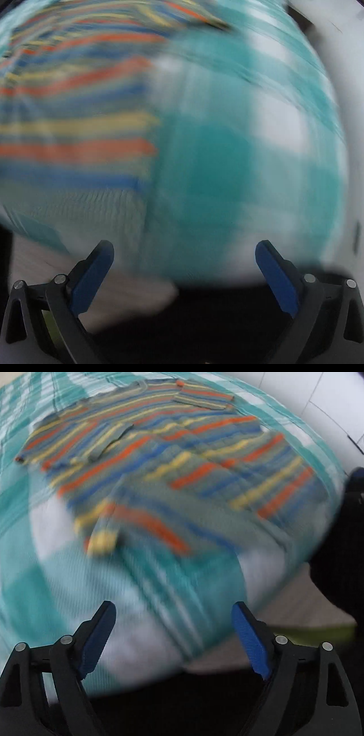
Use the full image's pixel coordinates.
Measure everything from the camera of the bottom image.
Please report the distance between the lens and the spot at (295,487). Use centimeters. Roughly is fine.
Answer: 21
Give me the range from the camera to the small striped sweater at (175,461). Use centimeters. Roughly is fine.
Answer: 18
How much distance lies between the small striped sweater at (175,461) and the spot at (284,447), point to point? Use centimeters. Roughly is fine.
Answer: 23
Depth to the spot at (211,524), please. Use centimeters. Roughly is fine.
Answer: 16
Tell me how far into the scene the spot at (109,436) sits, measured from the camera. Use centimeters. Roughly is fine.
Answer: 19
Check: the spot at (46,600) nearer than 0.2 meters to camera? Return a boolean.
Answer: true
